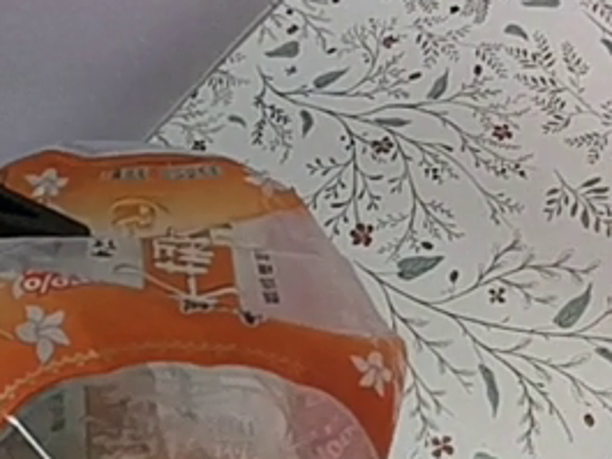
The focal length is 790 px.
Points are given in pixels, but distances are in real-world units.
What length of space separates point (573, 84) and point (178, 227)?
1.509 ft

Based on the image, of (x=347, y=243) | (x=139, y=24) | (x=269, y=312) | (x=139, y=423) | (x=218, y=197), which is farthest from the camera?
(x=139, y=24)

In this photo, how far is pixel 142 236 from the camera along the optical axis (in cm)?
16.3

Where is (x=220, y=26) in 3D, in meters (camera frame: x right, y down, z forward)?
(-0.080, -0.199, 0.750)

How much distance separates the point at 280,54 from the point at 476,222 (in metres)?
0.251

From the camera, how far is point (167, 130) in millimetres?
683

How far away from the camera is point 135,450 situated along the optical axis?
122mm

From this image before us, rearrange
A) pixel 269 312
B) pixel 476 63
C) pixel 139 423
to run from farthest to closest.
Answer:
pixel 476 63 → pixel 269 312 → pixel 139 423

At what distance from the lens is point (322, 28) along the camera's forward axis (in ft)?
2.218

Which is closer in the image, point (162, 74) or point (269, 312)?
point (269, 312)

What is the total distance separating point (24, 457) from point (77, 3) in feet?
1.901

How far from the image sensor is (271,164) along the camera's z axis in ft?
2.033

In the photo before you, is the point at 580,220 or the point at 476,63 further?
the point at 476,63

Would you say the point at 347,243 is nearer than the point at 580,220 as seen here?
No

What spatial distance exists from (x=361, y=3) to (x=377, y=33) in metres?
0.044

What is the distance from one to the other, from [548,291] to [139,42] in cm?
42.5

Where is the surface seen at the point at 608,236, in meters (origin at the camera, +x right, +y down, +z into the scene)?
(0.197, 0.002, 0.487)

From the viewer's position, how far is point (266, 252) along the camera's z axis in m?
0.165

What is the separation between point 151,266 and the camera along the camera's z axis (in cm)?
15.3

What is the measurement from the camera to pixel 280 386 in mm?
140

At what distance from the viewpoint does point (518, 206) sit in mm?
522

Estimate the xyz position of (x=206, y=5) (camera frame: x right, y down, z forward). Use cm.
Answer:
(-9.1, -21.5, 72.9)
